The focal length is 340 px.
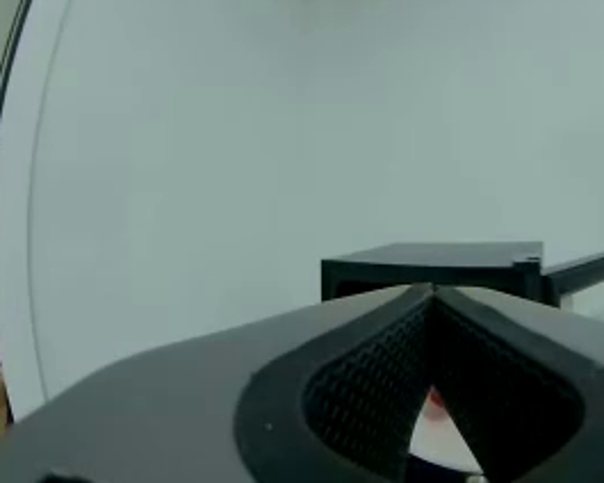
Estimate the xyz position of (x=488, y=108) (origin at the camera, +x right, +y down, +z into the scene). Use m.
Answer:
(0.569, -0.396, 0.901)

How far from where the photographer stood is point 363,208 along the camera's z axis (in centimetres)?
126.6

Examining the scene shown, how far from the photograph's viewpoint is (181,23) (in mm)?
991

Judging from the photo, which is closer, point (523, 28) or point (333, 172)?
point (523, 28)

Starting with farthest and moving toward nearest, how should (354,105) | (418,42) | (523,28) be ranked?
1. (354,105)
2. (418,42)
3. (523,28)

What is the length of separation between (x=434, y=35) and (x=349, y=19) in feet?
1.37

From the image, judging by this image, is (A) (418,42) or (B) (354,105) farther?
(B) (354,105)

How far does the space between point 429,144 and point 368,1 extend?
2.264ft

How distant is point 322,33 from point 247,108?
49.8 centimetres

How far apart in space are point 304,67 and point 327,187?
0.53 meters

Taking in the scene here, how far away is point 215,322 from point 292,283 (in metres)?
0.35

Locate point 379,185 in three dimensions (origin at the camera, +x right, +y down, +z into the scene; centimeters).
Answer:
(26.8, -19.1, 120.7)

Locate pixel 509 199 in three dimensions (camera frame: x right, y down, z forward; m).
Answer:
(0.607, -0.096, 0.905)

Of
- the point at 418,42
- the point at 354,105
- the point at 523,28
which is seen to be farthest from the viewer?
the point at 354,105

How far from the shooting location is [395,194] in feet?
3.83

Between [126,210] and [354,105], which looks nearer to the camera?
[126,210]

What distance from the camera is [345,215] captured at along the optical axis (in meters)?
1.32

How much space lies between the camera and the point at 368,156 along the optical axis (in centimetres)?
122.6

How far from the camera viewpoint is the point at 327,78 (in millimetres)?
1320

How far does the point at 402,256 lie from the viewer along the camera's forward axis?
0.66m

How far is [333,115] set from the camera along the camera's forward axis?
1.31 metres

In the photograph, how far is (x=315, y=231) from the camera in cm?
143.7

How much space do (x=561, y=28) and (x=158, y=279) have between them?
4.743 ft
